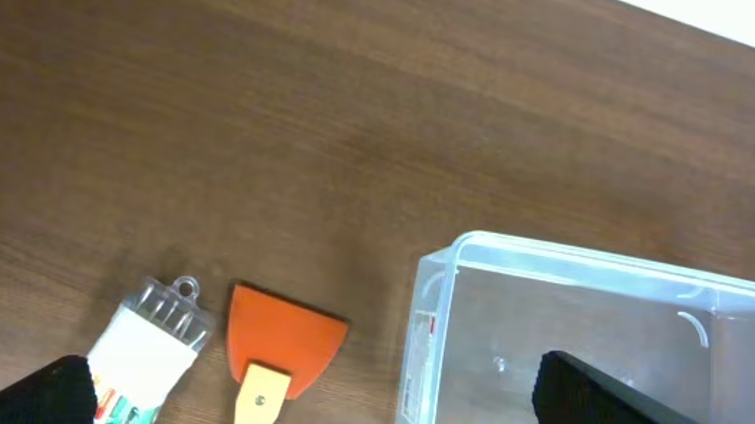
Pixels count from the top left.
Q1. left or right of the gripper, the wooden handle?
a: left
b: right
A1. a

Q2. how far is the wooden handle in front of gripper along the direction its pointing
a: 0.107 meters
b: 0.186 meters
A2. b

